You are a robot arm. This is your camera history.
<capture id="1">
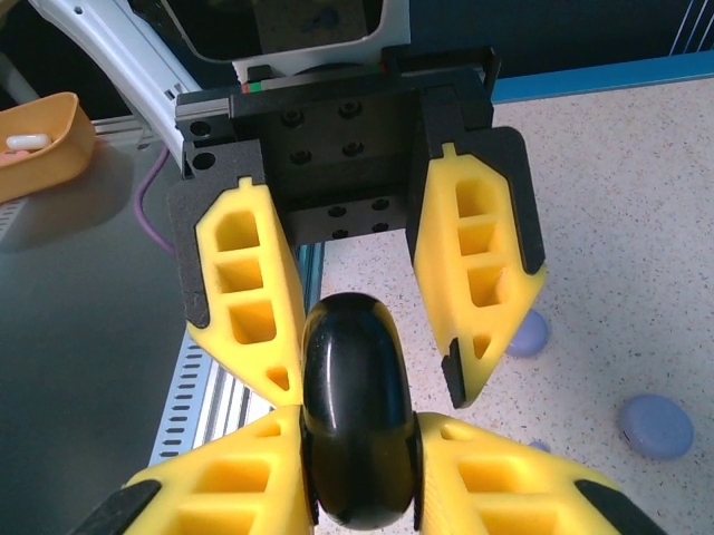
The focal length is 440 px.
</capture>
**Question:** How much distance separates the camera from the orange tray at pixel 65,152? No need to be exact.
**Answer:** Looks like 0.64 m.

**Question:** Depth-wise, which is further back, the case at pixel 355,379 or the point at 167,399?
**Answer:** I'd go with the point at 167,399.

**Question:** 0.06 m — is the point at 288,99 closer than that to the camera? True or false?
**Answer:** False

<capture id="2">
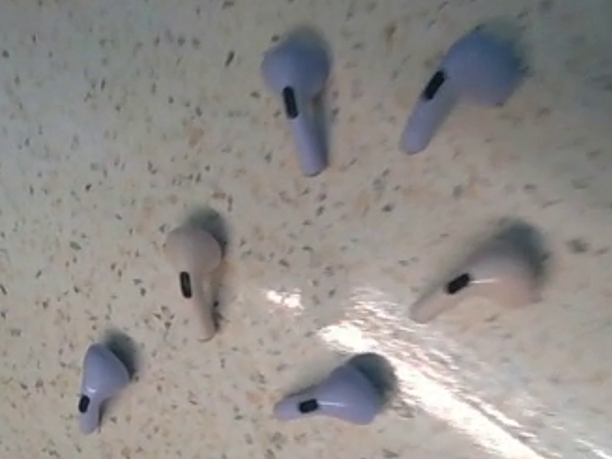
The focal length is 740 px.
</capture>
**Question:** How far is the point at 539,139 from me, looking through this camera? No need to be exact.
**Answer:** Around 0.16 m.

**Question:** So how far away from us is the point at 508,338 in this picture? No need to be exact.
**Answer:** 0.17 m from the camera.

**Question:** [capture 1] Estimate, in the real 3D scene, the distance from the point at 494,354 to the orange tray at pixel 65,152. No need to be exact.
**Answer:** It's about 0.74 m.

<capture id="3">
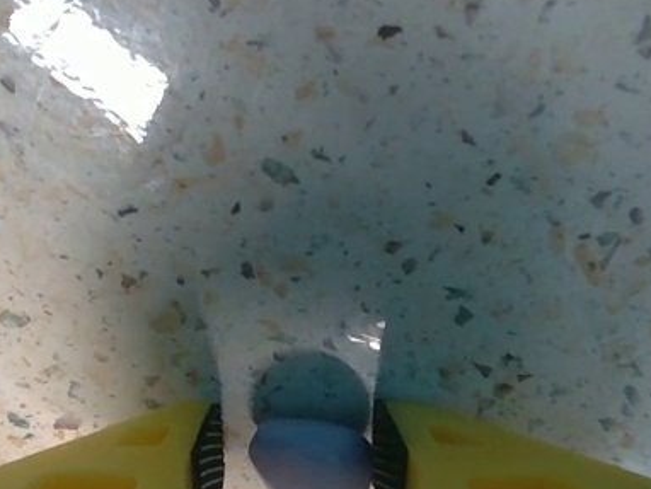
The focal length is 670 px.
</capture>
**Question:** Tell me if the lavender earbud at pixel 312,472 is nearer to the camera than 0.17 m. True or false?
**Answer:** True

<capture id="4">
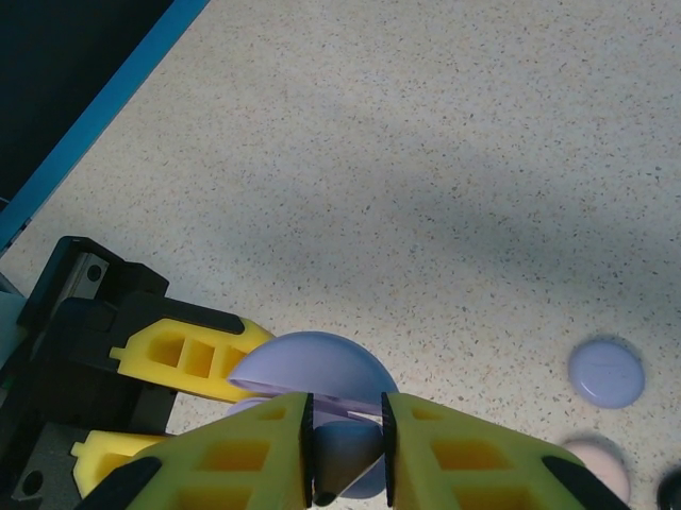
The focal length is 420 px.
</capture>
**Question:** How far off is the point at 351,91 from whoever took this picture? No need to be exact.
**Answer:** Roughly 0.47 m.

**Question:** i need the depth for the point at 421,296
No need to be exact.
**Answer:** It's about 0.37 m away.

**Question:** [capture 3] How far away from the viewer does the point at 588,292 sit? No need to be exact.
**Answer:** Estimated at 0.08 m.

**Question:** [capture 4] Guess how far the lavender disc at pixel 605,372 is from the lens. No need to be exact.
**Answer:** 0.30 m from the camera.

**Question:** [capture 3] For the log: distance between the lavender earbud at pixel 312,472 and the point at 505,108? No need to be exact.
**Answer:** Looks like 0.05 m.

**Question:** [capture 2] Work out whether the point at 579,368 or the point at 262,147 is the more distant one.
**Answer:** It's the point at 262,147.

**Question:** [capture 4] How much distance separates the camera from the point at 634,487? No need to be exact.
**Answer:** About 0.29 m.

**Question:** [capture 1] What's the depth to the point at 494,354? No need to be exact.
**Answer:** It's about 0.11 m away.

